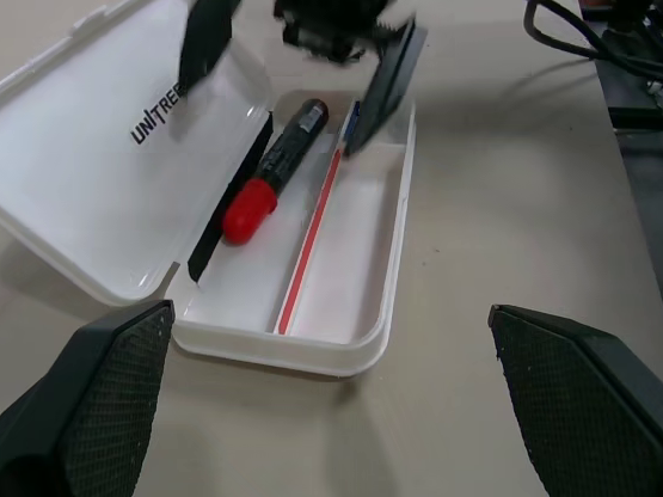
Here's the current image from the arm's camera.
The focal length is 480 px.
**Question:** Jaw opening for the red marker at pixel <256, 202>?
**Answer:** 1.7 cm.

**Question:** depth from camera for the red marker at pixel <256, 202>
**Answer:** 23.0 cm.

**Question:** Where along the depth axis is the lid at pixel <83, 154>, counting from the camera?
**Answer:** 18.6 cm.

